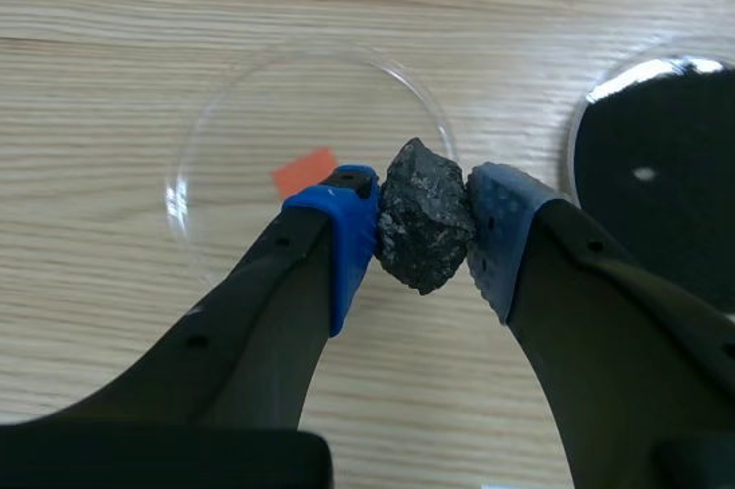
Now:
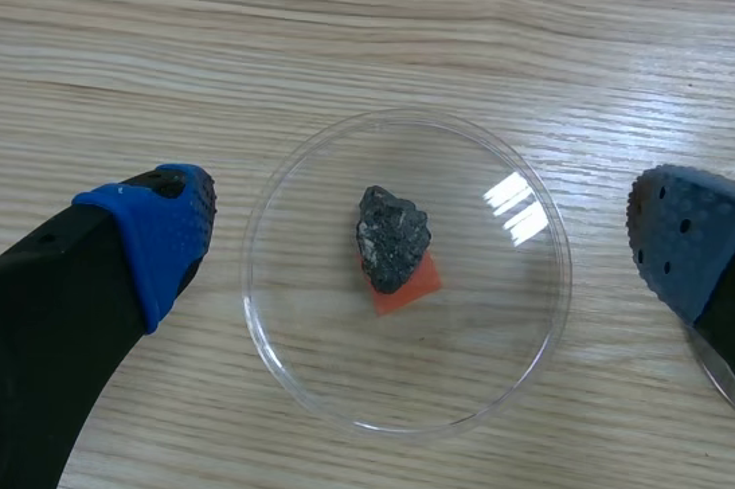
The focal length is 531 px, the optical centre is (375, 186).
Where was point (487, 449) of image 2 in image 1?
[393, 331]
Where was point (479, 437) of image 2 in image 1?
[386, 321]
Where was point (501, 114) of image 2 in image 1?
[401, 40]
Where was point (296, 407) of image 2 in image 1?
hidden
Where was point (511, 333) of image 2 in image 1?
hidden
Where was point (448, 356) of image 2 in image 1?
hidden
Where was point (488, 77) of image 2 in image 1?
[388, 8]
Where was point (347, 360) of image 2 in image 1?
hidden
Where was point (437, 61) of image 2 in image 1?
out of view
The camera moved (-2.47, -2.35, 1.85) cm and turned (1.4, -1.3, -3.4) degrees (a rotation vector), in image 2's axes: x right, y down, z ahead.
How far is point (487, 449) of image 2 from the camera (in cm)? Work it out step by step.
In image 1: (393, 331)
Lens distortion: small
Corrected for the turn = (393, 331) rotated by (-1.4, 1.3, 3.4) degrees = (396, 346)
Disparity in y = 346 - 449 = -103 px
Pixels from centre = 346 - 186 = 160 px
Depth = (focal length · move down - pixels from centre · move ahead) / disparity = (531 · (-2.35) - 160 · 1.85) / (-103) = (-1247.85 - 296) / (-103) = -1543.85 / (-103) = 15.0 cm
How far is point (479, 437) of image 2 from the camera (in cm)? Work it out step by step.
In image 1: (386, 321)
Lens distortion: small
Corrected for the turn = (386, 321) rotated by (-1.4, 1.3, 3.4) degrees = (390, 336)
Disparity in y = 336 - 437 = -101 px
Pixels from centre = 336 - 186 = 150 px
Depth = (focal length · move down - pixels from centre · move ahead) / disparity = (531 · (-2.35) - 150 · 1.85) / (-101) = (-1247.85 - 277.5) / (-101) = -1525.35 / (-101) = 15.1 cm
